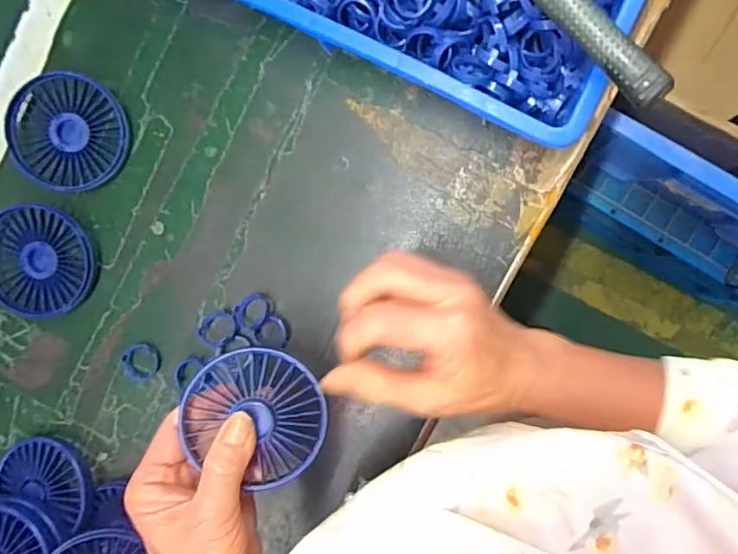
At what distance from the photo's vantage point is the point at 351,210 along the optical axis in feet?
1.404

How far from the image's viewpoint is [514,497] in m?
0.270

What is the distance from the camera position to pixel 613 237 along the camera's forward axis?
0.973m

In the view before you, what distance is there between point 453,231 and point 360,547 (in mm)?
219

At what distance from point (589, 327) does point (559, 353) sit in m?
0.764

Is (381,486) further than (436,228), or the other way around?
(436,228)

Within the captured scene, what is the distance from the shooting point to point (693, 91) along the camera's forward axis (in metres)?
0.684

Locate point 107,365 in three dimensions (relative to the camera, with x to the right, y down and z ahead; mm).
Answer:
(-207, 71, 479)

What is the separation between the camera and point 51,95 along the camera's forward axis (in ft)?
1.481

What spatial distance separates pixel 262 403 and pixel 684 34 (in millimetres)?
715

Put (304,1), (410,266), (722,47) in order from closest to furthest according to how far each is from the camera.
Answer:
(410,266), (304,1), (722,47)

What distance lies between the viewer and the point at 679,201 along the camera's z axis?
2.285 feet

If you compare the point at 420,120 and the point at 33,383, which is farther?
the point at 33,383

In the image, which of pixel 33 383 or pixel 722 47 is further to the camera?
pixel 722 47

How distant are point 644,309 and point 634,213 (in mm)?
357

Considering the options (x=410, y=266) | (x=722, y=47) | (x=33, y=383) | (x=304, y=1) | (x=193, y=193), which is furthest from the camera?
(x=722, y=47)

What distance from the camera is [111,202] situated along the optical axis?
1.519 ft

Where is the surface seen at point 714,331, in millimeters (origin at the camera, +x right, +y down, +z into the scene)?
(661, 106, 972)

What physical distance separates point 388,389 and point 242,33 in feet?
0.962

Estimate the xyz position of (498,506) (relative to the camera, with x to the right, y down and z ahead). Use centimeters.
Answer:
(6.7, 11.7, 27.4)

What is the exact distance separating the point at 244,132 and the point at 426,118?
0.462 ft

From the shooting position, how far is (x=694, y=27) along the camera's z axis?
677 mm

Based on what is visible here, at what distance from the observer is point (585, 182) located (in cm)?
73.5
